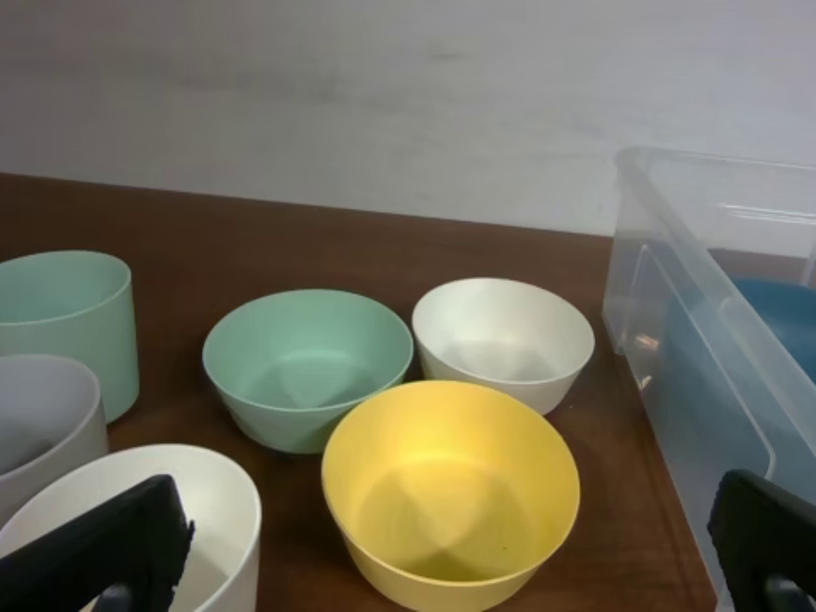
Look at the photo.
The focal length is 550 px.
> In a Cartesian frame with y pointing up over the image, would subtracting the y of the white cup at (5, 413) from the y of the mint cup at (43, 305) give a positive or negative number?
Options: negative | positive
positive
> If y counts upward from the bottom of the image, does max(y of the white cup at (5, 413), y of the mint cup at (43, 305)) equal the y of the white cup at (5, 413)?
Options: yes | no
no
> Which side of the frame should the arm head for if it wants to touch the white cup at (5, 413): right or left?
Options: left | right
left
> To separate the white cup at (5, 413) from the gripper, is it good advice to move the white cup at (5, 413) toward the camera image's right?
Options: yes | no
no
